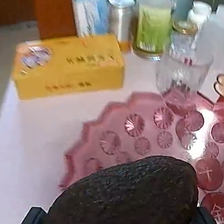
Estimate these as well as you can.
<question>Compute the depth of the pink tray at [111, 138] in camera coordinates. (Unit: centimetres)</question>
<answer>37.0 cm</answer>
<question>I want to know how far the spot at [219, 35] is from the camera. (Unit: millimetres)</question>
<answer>450 mm</answer>
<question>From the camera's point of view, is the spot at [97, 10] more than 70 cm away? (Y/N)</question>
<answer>N</answer>
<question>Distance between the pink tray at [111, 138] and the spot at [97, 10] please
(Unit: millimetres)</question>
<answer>261 mm</answer>
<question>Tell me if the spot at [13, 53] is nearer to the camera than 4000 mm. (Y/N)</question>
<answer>Y</answer>
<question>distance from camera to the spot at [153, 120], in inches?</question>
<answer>15.6 in</answer>
